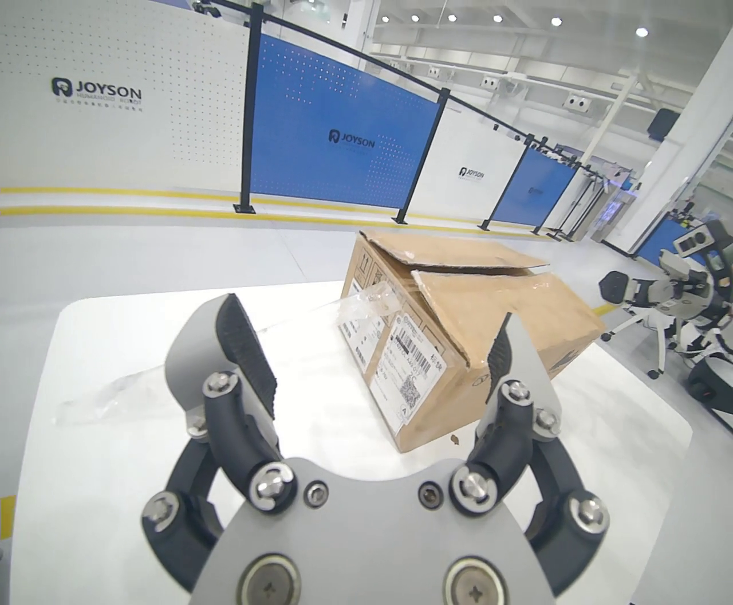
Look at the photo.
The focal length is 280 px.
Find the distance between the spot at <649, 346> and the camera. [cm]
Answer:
about 226.3 cm
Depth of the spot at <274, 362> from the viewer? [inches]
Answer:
about 14.5 in
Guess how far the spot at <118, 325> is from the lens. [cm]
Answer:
about 33.6 cm
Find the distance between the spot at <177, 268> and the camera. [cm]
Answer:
about 130.4 cm
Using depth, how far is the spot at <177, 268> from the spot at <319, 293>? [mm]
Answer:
about 1177 mm
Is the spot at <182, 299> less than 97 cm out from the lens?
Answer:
yes
